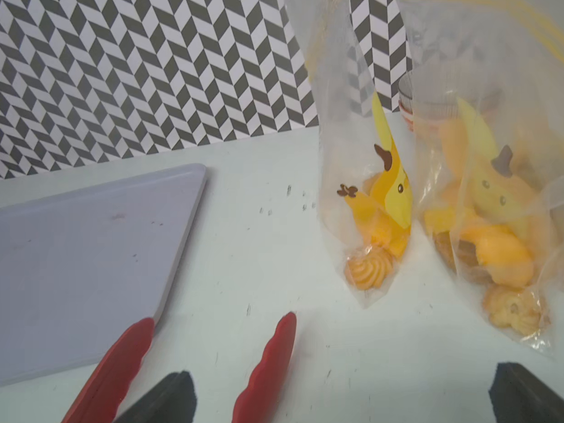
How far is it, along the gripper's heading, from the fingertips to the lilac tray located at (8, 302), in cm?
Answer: 16.0 cm
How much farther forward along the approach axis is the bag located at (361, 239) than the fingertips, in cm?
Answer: 14.6 cm
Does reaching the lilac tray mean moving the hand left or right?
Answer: Left
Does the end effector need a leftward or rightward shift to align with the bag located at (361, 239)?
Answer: Right
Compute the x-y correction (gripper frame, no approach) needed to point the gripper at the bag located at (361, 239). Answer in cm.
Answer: 2.9 cm to the right, then 4.2 cm down
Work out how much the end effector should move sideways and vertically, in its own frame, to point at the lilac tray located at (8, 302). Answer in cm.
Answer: 30.2 cm to the left, then 11.8 cm down
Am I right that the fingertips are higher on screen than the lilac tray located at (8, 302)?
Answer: No
